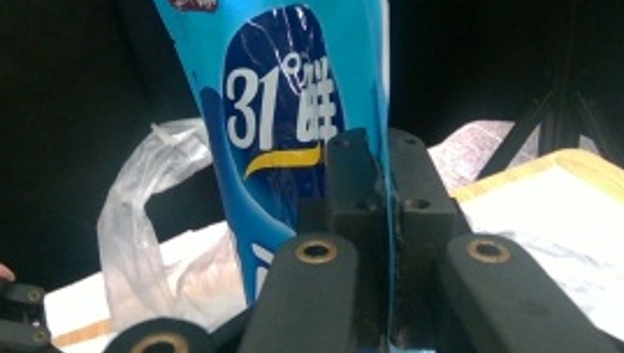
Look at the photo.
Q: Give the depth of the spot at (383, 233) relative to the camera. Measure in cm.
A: 8.2 centimetres.
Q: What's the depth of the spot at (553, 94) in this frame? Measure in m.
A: 1.329 metres.
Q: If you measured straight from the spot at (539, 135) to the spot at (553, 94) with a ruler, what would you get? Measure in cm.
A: 13.4 centimetres.
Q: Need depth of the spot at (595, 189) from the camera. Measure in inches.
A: 16.9 inches.
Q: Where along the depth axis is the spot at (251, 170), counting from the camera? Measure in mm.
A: 169 millimetres.
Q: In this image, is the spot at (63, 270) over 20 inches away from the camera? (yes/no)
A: Yes.
